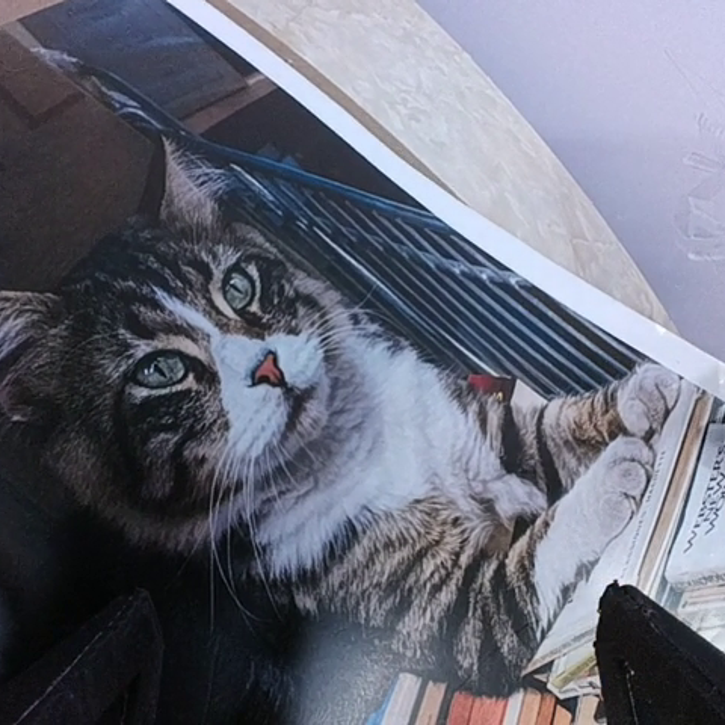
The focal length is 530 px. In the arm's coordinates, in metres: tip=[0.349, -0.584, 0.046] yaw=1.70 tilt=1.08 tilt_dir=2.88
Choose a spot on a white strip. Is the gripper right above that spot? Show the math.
White strip: pixel (650, 339)
Going straight down, the gripper lands at: (296, 627)
Error right in the picture: about 0.150 m
Error up in the picture: about 0.111 m
Picture right, in the arm's axes = (cos(yaw), sin(yaw)) = (cos(1.70), sin(1.70)) = (-0.129, 0.992)
Picture up, in the arm's axes = (-sin(yaw), cos(yaw)) = (-0.992, -0.129)
Move = error right * picture right + error up * picture up = 0.150 * (-0.129, 0.992) + 0.111 * (-0.992, -0.129) = (-0.129, 0.134) m
Target = tip + move = (0.349, -0.584) + (-0.129, 0.134) = (0.220, -0.450) m
Distance to move = sqrt((-0.129)^2 + 0.134^2) = 0.186 m
Lined up (within 0.02 m)? 0.186 >= 0.02, so no
